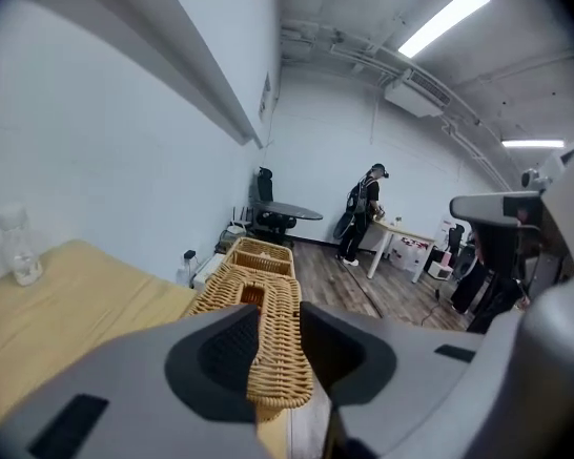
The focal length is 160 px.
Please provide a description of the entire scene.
The view looks past grey and black gripper parts in the foreground towards woven baskets beside a light wooden tabletop with a clear bottle on it. Beyond them is a room with white walls, a wood-look floor and bright ceiling lights. A person in dark clothing and a cap stands near a table in the background.
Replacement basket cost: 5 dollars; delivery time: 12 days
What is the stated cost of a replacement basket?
5 dollars
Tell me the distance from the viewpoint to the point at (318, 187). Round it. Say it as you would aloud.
Two hundred sixty-five centimetres
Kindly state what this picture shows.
The picture shows a gripper positioned over woven baskets in a white-walled room, with a person in dark clothing standing in the background.
